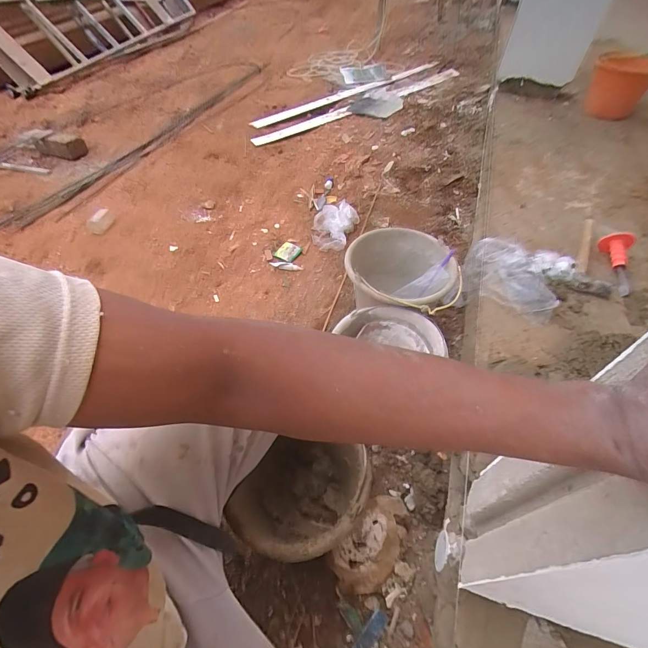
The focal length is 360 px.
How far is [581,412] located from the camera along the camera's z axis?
0.670ft

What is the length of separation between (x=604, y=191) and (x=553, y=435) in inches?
55.27

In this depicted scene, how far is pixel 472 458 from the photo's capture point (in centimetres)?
61.4

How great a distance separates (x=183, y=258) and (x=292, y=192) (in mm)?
557

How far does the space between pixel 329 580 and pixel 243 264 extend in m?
0.94

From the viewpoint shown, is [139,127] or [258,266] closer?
[258,266]

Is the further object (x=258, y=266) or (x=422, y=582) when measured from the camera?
(x=258, y=266)

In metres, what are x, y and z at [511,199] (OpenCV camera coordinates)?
(0.615, -0.406, 1.175)

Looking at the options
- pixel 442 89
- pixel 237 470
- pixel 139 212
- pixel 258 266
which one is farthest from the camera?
pixel 442 89

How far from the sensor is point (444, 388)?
0.722ft

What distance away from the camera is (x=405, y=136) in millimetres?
1788

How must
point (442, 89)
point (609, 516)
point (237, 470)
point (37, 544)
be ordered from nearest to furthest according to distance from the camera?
point (37, 544) < point (609, 516) < point (237, 470) < point (442, 89)

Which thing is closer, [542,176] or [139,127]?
[542,176]

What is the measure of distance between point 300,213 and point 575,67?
1.49 meters

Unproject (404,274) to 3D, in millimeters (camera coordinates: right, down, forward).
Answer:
(242, -148, 1077)

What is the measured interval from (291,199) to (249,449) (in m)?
1.25

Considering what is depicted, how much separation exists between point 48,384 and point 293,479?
0.65 m

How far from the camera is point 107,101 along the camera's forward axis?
2227 millimetres

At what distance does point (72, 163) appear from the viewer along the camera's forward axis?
1640 mm

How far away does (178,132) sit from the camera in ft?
5.77

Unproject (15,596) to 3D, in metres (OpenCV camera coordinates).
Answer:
(-0.180, 0.159, 0.210)

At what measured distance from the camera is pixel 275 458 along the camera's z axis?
0.78 m

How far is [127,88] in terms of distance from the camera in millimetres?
2205
